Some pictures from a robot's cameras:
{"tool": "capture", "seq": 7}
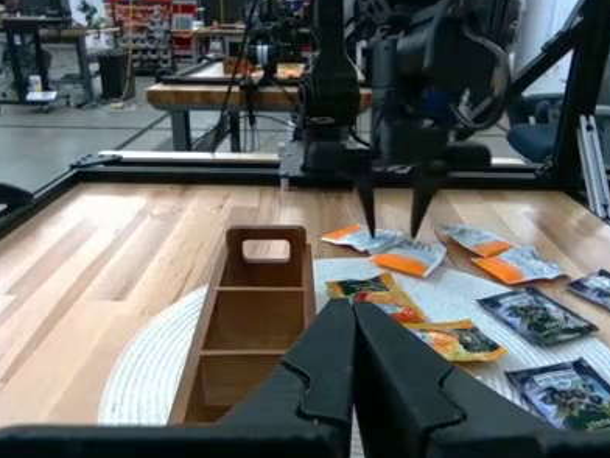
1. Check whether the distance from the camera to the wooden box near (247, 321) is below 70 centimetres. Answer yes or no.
Yes
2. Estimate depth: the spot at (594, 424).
30 centimetres
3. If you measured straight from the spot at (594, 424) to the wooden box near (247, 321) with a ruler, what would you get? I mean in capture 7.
24 centimetres
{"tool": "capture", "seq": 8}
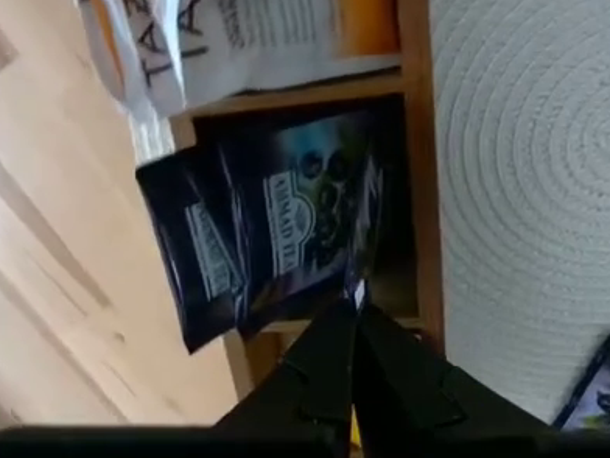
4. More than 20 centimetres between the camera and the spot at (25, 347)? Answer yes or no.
Yes
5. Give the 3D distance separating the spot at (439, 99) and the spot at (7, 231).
22 centimetres
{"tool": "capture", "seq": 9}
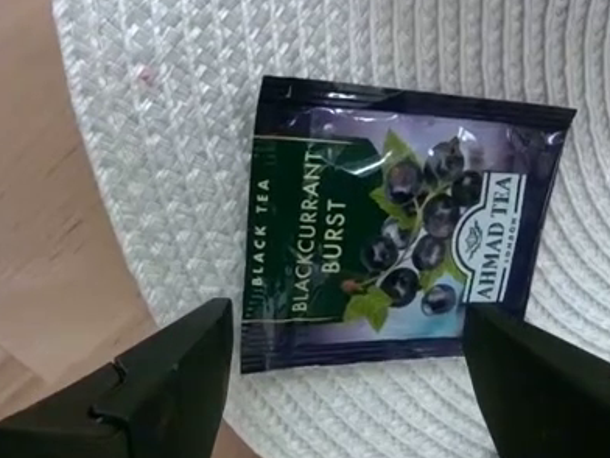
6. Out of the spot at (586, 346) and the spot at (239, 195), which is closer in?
The spot at (239, 195)
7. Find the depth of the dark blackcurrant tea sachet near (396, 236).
11 centimetres
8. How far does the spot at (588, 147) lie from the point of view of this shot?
13 centimetres
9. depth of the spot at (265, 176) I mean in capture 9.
10 centimetres
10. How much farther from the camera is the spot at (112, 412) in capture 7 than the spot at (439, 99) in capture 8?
13 centimetres
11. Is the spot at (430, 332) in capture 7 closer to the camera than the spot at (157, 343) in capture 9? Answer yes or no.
No
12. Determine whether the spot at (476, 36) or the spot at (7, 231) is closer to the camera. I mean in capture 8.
The spot at (476, 36)
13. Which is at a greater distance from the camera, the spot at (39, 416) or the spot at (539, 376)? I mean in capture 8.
The spot at (39, 416)
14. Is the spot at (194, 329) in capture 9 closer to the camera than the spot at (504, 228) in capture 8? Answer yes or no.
Yes
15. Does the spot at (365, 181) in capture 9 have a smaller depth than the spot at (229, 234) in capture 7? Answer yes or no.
Yes
